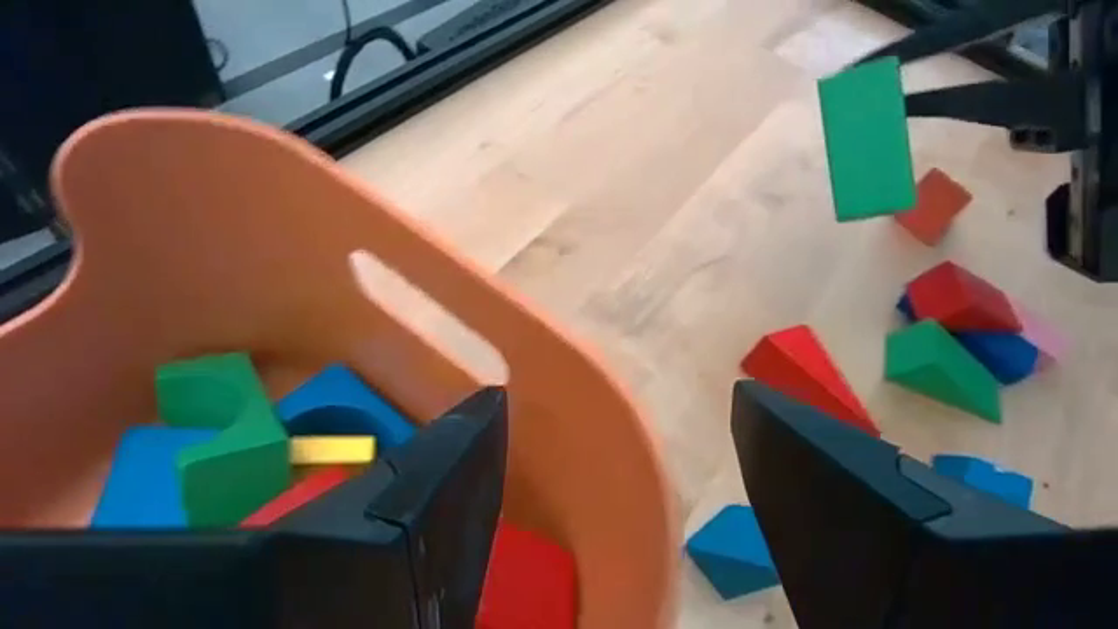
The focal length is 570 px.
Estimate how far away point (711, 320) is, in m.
0.298
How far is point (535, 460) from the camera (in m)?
0.168
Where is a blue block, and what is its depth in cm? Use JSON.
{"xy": [727, 549], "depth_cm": 21.8}
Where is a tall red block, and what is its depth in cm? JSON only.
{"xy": [790, 364], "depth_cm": 26.1}
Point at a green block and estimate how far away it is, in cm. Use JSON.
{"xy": [860, 93], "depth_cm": 23.0}
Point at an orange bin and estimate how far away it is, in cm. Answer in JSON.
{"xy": [222, 219], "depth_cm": 17.0}
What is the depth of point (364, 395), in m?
0.203
